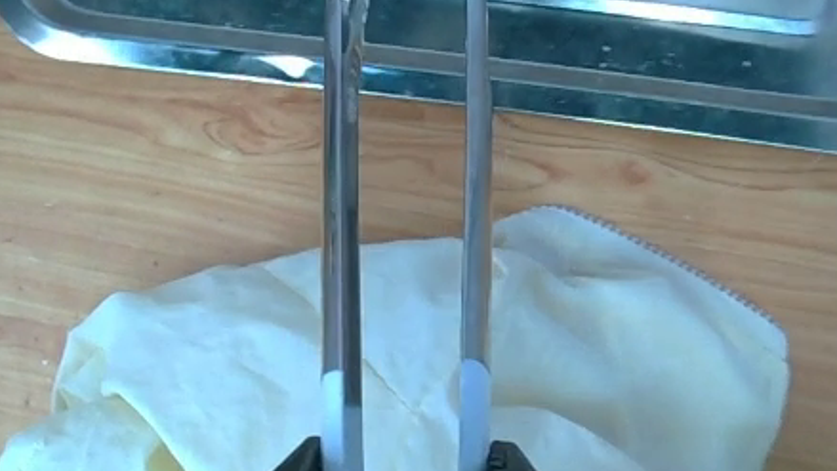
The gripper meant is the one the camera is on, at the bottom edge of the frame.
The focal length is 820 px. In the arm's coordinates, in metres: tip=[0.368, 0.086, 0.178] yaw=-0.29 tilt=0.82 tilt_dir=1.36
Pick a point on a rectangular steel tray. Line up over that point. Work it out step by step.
Rectangular steel tray: pixel (736, 20)
Spot straight below the gripper: (451, 411)
Gap right in the picture ≈ 0.095 m
Gap up in the picture ≈ 0.131 m
Picture right, in the arm's axes = (cos(yaw), sin(yaw)) = (cos(-0.29), sin(-0.29)) = (0.958, -0.286)
Picture up, in the arm's axes = (-sin(yaw), cos(yaw)) = (0.286, 0.958)
Move = gap right * picture right + gap up * picture up = 0.095 * (0.958, -0.286) + 0.131 * (0.286, 0.958) = (0.128, 0.098) m
New position = tip + move = (0.368, 0.086) + (0.128, 0.098) = (0.496, 0.184) m
Length of the move = sqrt(0.128^2 + 0.098^2) = 0.161 m
Lined up before moving (within 0.02 m)? 0.161 >= 0.02, so no
